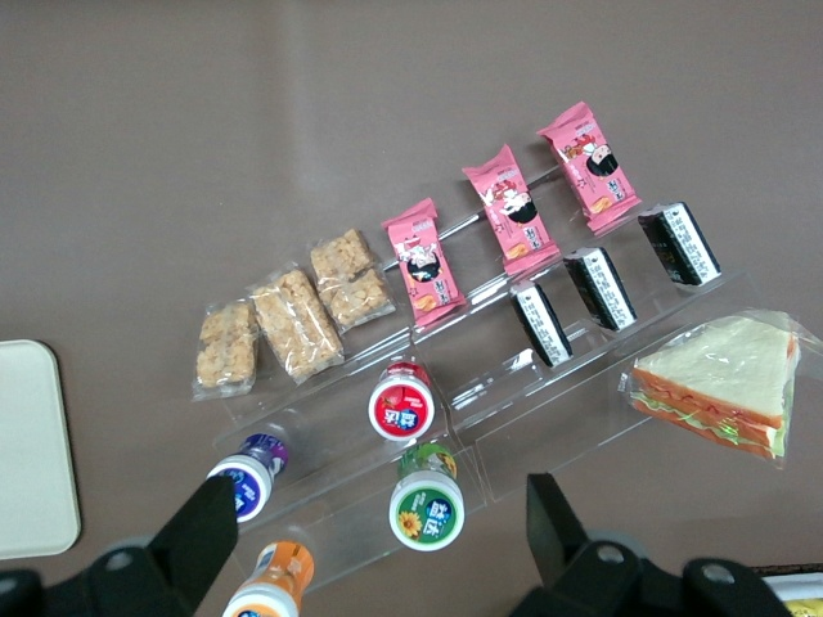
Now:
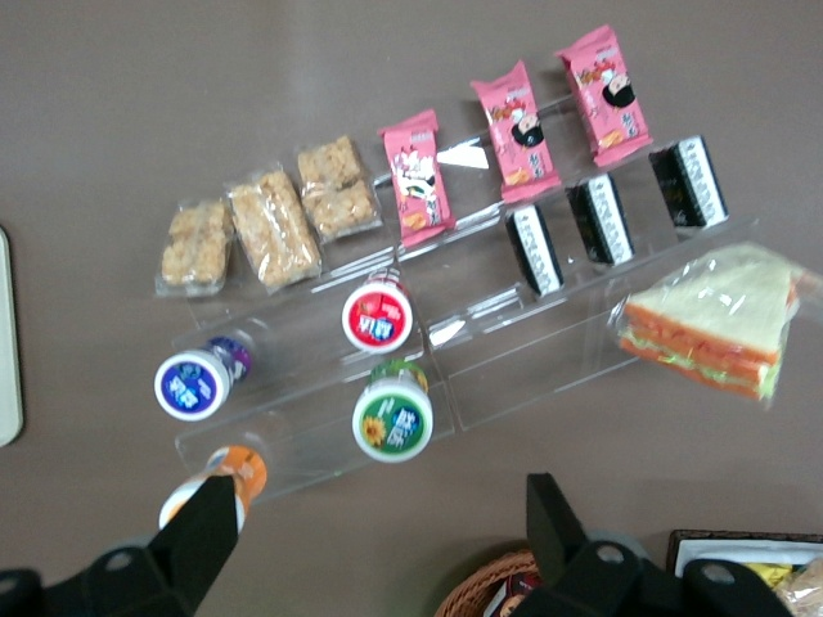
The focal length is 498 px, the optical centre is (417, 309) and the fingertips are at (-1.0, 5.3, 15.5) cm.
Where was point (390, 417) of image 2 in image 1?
[423, 509]
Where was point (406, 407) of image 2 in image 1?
[437, 499]
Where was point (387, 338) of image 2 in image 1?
[413, 426]
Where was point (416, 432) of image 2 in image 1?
[449, 521]
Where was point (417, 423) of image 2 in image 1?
[449, 512]
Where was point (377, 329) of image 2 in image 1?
[402, 420]
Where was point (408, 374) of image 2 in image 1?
[436, 460]
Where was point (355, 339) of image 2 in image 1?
[383, 431]
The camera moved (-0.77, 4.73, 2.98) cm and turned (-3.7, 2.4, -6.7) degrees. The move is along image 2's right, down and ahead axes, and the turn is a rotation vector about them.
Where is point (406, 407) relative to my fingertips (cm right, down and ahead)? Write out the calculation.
Match in image 1: (437, 499)
Lens distortion: small
With the camera's turn undone = (437, 499) rotated by (3.7, -2.4, 6.7) degrees = (396, 463)
Disparity in y = 463 − 407 = 56 px
Pixels from centre = 463 − 309 = 154 px
Depth = (focal length × move down − pixels from centre × move ahead) ÷ disparity = (498 × 4.73 − 154 × 2.98) ÷ 56 = (2355.54 − 458.92) ÷ 56 = 1896.62 ÷ 56 = 33.9 cm
Right of the camera = (x − centre x) × depth ÷ focal length = (406 − 417) × 33.9 ÷ 498 = -0.7 cm
Down from the camera = (y − centre y) × depth ÷ focal length = (407 − 309) × 33.9 ÷ 498 = 6.7 cm
Offset = (right, down, depth) − fingertips = (-0.7, 6.7, 33.9) − (-1.0, 5.3, 15.5) = (0.3, 1.4, 18.4) cm
Between the fingers? no
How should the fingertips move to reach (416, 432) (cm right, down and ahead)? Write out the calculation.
Match in image 1: (449, 521)
Lens distortion: small
With the camera's turn undone = (449, 521) rotated by (3.7, -2.4, 6.7) degrees = (405, 485)
Disparity in y = 485 − 432 = 53 px
Pixels from centre = 485 − 309 = 176 px
Depth = (focal length × move down − pixels from centre × move ahead) ÷ disparity = (498 × 4.73 − 176 × 2.98) ÷ 53 = (2355.54 − 524.48) ÷ 53 = 1831.06 ÷ 53 = 34.5 cm
Right of the camera = (x − centre x) × depth ÷ focal length = (416 − 417) × 34.5 ÷ 498 = -0.1 cm
Down from the camera = (y − centre y) × depth ÷ focal length = (432 − 309) × 34.5 ÷ 498 = 8.5 cm
Offset = (right, down, depth) − fingertips = (-0.1, 8.5, 34.5) − (-1.0, 5.3, 15.5) = (0.9, 3.2, 19.0) cm
Between the fingers? no
